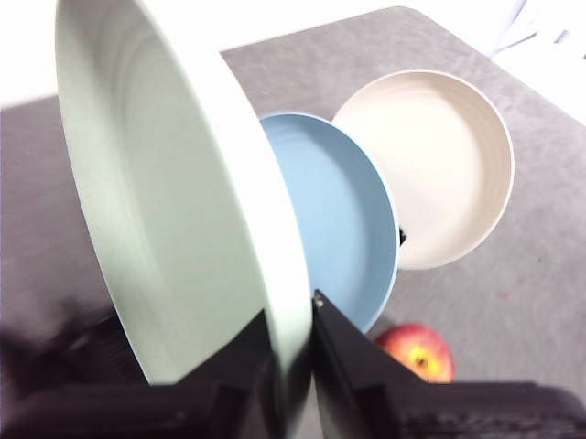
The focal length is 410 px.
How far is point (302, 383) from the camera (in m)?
0.105
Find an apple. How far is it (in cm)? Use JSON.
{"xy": [412, 343], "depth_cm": 35.1}
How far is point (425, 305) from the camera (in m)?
0.456
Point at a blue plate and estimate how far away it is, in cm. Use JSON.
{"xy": [341, 198], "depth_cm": 33.9}
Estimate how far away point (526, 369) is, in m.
0.432
